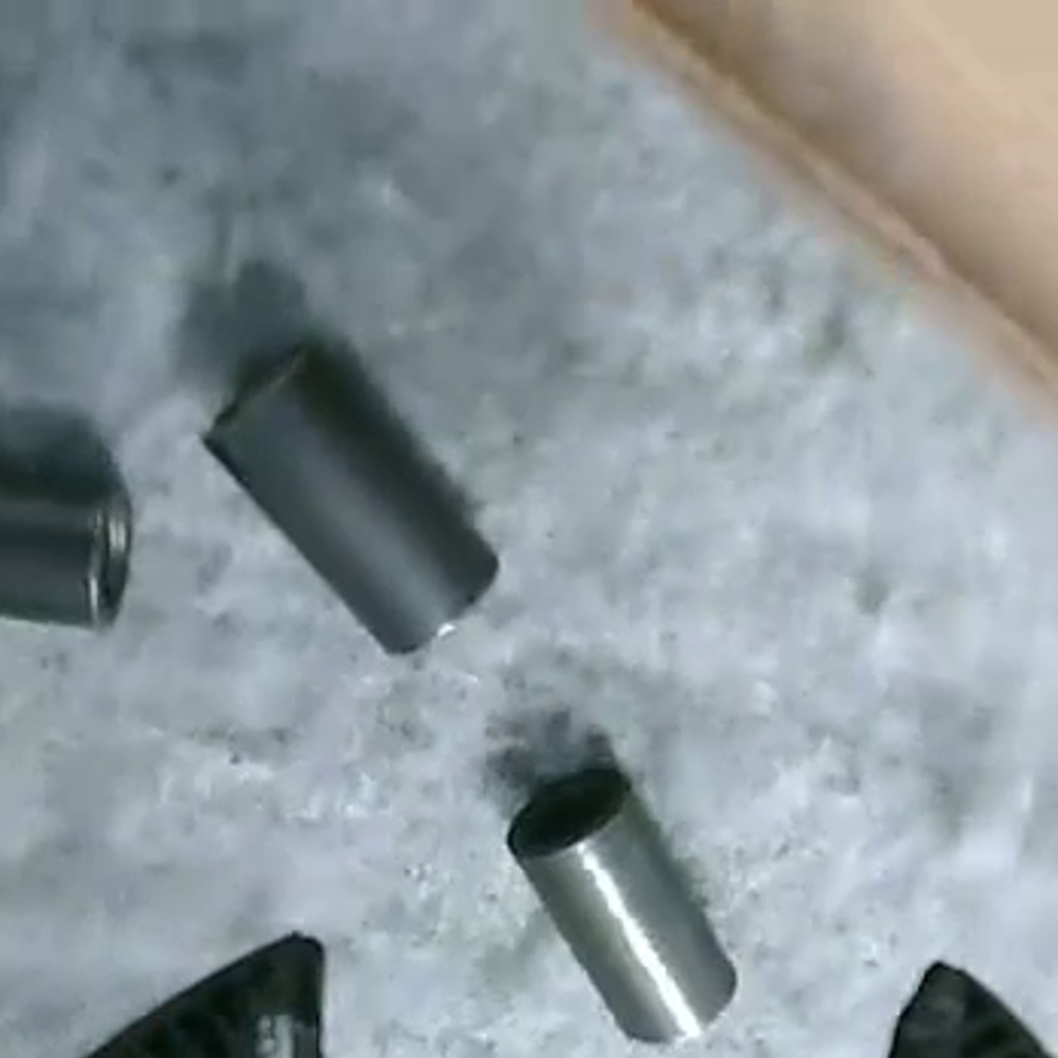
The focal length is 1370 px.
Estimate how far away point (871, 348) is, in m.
0.16
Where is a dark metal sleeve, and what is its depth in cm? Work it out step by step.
Position in the image: (311, 436)
Opposite edges: (261, 380), (461, 613)
Apparent size = √((461 - 261)² + (613 - 380)²) = 307 px
Physical size ≈ 3.4 cm
Distance = focal length × physical size / apparent size = 1370 × 3.4 / 307 = 15.2 cm
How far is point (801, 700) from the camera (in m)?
0.17
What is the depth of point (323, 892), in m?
0.19
